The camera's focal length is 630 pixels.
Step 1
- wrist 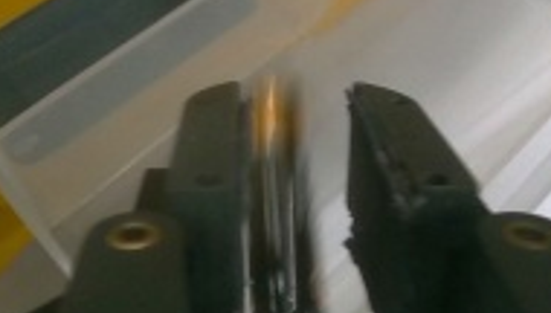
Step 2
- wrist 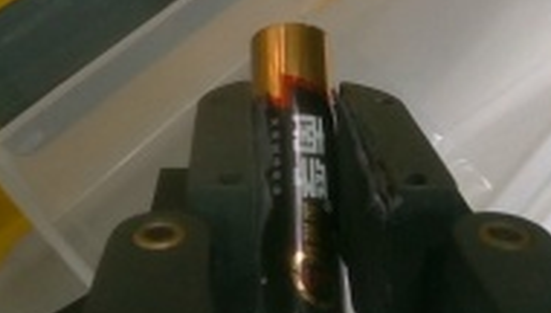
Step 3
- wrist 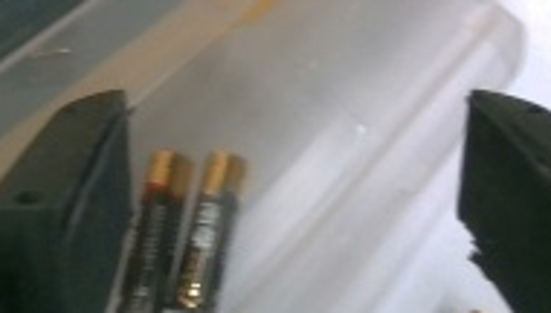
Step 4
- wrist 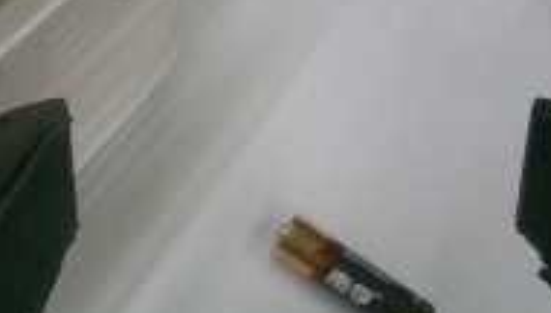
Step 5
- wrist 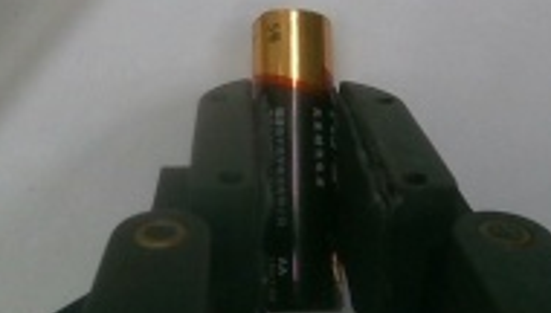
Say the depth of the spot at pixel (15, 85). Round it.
About 4 inches
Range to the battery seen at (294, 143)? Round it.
About 4 inches
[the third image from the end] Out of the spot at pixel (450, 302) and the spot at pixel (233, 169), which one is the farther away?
The spot at pixel (450, 302)
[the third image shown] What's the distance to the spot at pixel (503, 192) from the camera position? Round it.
About 4 inches
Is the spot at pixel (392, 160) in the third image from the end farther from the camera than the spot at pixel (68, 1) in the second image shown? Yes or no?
No
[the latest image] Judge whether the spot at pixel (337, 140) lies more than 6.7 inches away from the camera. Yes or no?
No
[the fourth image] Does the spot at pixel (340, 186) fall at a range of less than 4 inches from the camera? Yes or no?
No
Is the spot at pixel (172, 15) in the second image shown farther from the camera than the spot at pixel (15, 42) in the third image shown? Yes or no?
No
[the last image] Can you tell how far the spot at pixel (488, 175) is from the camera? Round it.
About 5 inches
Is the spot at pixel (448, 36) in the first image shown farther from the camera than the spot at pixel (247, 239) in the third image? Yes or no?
Yes
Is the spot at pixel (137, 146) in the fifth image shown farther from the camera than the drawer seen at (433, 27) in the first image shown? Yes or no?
No
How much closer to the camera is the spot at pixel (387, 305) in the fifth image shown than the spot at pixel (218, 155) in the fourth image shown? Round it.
5 inches
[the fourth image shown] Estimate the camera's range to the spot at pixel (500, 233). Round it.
About 9 inches
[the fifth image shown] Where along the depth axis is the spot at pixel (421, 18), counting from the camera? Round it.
About 5 inches
